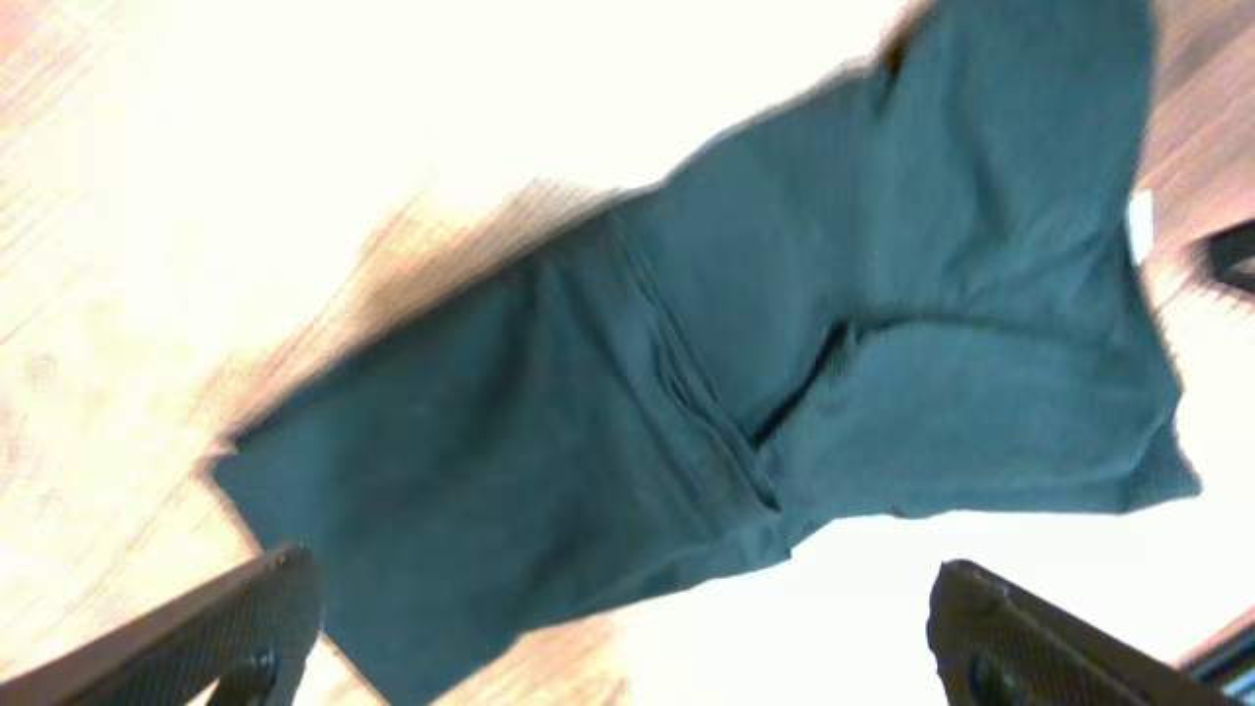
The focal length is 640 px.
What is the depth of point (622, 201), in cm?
25.0
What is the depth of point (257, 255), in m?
0.244
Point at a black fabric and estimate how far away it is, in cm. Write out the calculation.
Position in the image: (834, 334)
Opposite edges: (216, 477), (1123, 233)
Apparent size = sqrt((1123 - 216)^2 + (477 - 233)^2) = 939 px
Physical size ≈ 40.0 cm
Distance = focal length * physical size / apparent size = 640 * 40.0 / 939 = 27.3 cm
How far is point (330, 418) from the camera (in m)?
0.265
